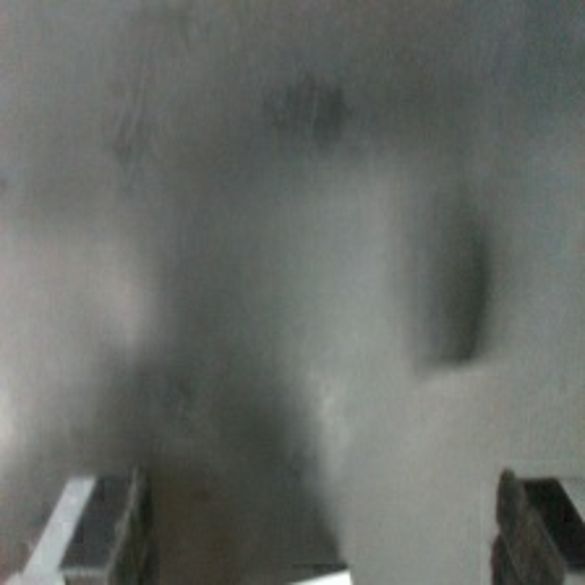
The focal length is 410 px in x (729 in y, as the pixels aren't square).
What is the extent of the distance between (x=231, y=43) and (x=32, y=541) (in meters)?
0.08

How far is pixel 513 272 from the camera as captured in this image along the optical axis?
3.53 inches

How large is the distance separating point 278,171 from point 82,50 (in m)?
0.03

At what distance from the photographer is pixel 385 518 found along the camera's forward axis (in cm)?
10.5

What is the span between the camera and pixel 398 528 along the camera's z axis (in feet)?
0.35

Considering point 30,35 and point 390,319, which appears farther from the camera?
point 390,319

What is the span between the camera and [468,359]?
0.09m

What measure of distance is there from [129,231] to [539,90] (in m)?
0.08

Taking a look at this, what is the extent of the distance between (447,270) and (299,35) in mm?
42

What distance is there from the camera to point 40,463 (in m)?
0.09

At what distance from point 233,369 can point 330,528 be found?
0.119 ft

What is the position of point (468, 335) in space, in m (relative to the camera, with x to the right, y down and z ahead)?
(0.039, 0.006, 0.093)

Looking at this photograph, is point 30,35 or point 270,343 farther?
point 270,343

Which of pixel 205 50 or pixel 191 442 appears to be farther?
pixel 191 442

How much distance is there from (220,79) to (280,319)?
0.03 metres

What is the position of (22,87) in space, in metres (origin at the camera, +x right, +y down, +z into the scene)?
(-0.045, -0.019, 0.068)

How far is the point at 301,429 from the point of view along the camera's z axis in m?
0.09

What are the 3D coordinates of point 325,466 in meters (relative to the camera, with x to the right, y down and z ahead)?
(0.007, 0.024, 0.098)

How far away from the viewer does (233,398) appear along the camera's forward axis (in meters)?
0.09

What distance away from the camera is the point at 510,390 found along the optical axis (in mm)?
98

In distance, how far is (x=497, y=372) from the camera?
96mm
